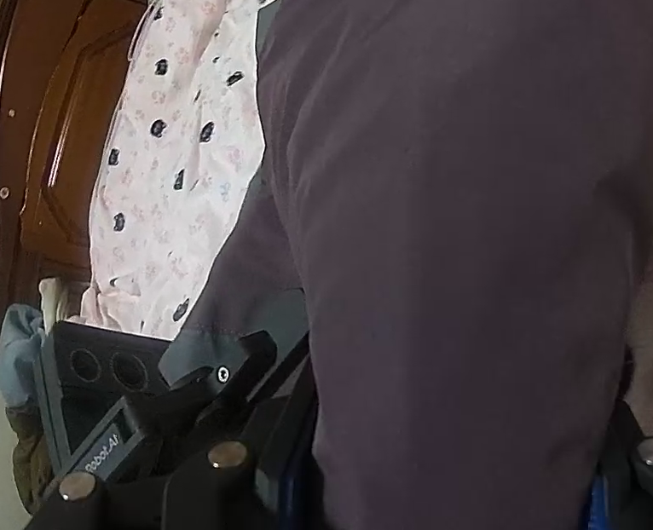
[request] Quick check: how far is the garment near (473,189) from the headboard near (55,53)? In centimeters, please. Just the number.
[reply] 142.6
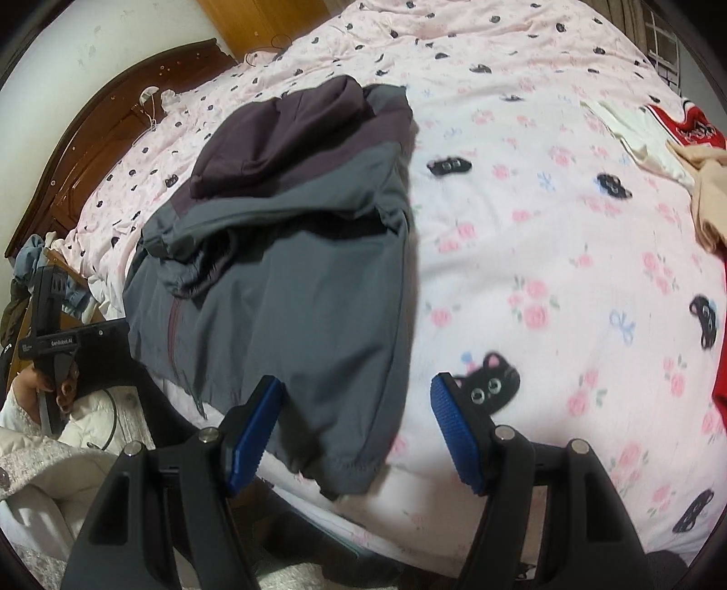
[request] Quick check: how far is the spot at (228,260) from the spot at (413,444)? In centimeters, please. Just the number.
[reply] 16.1
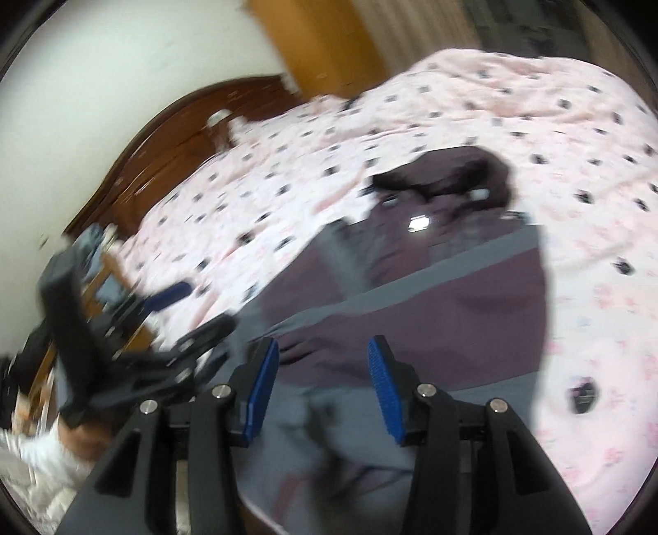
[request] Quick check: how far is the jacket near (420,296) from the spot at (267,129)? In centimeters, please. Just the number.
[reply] 118.0
